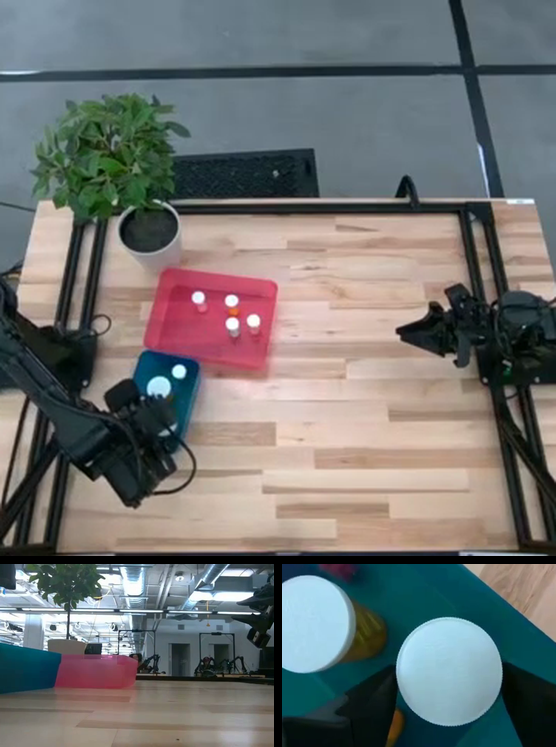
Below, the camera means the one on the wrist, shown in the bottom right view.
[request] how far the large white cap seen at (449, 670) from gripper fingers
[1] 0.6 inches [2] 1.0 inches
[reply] [2]
